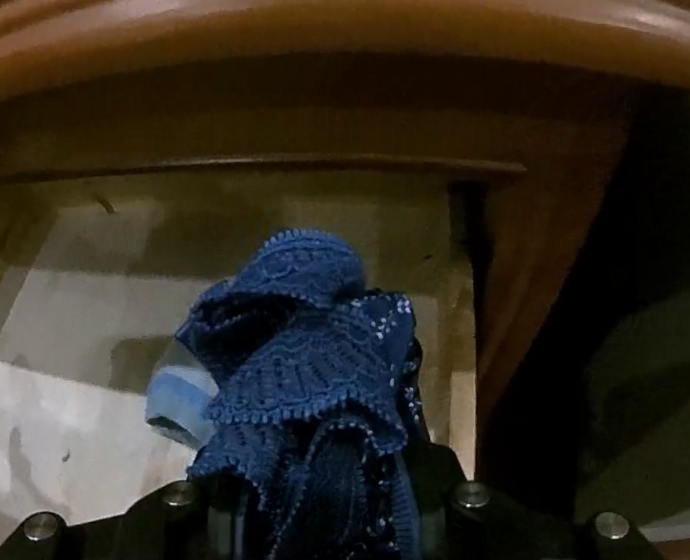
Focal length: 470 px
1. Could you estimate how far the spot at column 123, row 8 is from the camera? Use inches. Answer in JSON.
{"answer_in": 3.1}
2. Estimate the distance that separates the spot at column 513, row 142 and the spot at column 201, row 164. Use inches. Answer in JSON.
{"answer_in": 4.1}
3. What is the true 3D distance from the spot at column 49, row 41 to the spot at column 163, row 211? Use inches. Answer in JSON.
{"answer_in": 10.4}
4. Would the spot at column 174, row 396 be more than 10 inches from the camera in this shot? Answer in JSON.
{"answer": false}
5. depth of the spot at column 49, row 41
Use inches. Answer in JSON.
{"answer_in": 3.3}
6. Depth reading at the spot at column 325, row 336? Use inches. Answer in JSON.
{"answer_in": 3.7}
